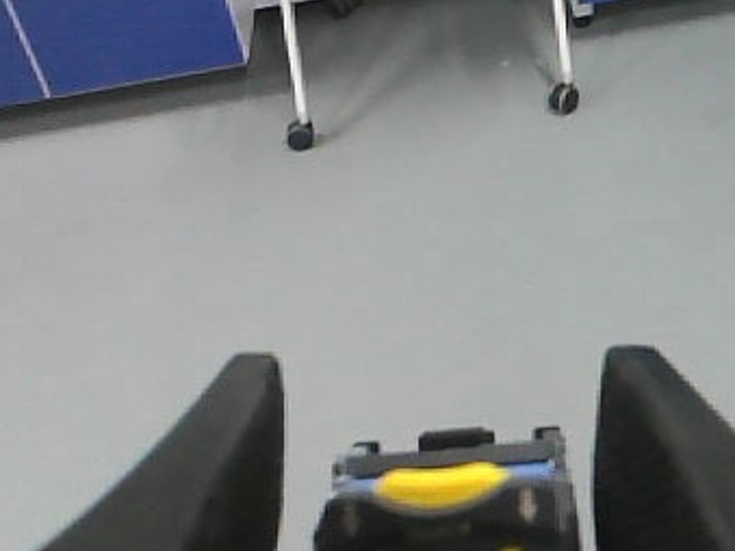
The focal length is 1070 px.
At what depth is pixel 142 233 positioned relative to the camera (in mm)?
1867

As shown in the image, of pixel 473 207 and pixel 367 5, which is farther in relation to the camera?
pixel 367 5

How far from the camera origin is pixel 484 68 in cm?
206.8

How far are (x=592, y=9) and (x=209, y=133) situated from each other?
0.796 metres

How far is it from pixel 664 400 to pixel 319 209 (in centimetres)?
172.0

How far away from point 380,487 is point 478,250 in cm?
155.7

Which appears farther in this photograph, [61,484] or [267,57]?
[267,57]

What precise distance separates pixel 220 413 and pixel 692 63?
198.2 centimetres

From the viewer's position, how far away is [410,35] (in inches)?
87.67

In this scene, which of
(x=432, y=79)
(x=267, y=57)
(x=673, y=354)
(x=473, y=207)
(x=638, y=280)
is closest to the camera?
(x=673, y=354)

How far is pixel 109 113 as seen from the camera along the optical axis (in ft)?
7.237

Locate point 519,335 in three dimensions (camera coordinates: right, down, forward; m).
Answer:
(0.212, 0.083, 1.504)

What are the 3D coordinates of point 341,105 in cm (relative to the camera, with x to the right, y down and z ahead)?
(-5.1, -32.9, 206.6)

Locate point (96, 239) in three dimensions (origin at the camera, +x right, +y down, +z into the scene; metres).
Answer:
(-0.459, -0.064, 1.878)

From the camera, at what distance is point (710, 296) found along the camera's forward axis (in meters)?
1.490

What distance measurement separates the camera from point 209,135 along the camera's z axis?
2070mm

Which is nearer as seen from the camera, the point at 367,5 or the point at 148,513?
the point at 148,513

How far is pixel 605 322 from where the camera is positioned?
4.891 feet

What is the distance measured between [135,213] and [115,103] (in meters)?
0.428

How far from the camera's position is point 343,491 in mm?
111

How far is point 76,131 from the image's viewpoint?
218.2 centimetres

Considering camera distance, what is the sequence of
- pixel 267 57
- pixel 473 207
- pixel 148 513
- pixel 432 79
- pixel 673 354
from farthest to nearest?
pixel 267 57, pixel 432 79, pixel 473 207, pixel 673 354, pixel 148 513

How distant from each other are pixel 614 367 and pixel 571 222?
158.3 centimetres
